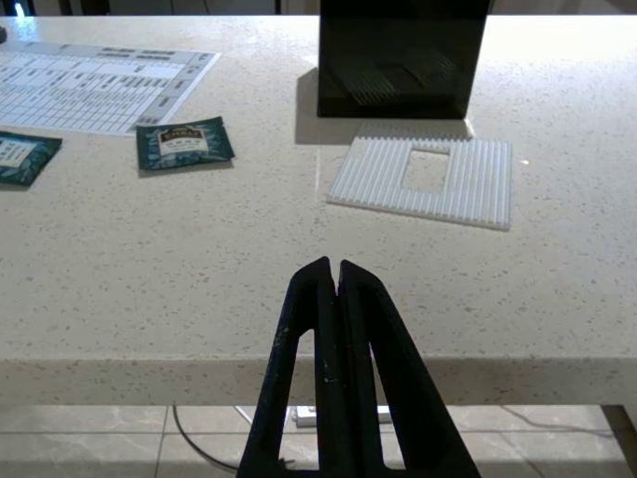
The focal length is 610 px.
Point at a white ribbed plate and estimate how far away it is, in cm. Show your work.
Position in the image: (471, 203)
Edge pixels: (343, 162), (510, 186)
Size in pixels = √((510 - 343)² + (186 - 162)²) = 169 px
Actual size ≈ 12.3 cm
Distance = focal length × actual size / size in pixels = 610 × 12.3 / 169 = 44.4 cm
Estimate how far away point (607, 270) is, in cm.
36.8
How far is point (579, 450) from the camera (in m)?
1.27
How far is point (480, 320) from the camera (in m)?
0.34
